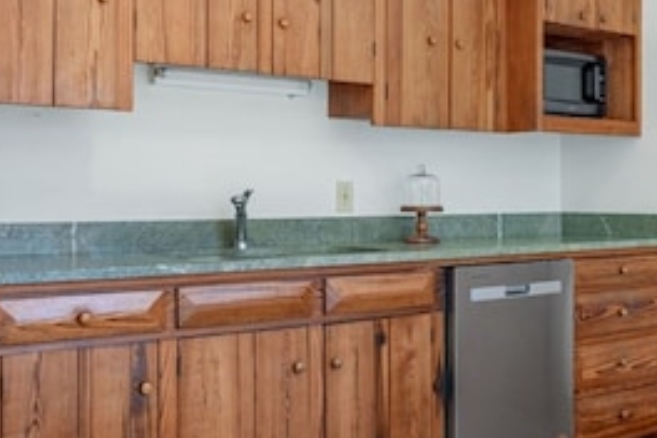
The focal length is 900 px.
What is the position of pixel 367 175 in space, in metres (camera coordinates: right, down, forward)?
(0.16, -0.18, 3.68)

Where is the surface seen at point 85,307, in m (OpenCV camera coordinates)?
(-0.63, 0.23, 2.49)

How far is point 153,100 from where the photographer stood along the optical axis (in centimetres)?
316

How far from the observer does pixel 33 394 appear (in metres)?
2.44

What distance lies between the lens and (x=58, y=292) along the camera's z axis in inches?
96.9

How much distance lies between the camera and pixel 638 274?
145 inches

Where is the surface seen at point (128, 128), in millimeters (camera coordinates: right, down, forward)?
(-655, -305, 3106)

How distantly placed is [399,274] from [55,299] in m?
1.09

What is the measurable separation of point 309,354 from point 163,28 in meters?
1.11

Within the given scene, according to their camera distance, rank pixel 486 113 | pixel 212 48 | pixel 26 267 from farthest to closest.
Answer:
pixel 486 113
pixel 212 48
pixel 26 267

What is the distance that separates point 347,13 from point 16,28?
44.5 inches

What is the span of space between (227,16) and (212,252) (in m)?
0.80

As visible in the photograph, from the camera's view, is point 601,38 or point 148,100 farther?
point 601,38

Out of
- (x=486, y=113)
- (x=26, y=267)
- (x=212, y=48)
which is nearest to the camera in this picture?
(x=26, y=267)

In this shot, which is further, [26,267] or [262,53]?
[262,53]

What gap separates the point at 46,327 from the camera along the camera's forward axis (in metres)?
2.44

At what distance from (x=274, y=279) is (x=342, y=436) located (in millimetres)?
567

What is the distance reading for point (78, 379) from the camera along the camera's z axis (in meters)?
2.50

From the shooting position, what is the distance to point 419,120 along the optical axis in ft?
11.3

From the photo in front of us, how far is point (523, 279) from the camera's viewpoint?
325 cm

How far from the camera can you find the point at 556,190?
4.33 meters

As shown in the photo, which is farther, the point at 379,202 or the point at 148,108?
the point at 379,202

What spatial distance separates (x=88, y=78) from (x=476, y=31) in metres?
1.58
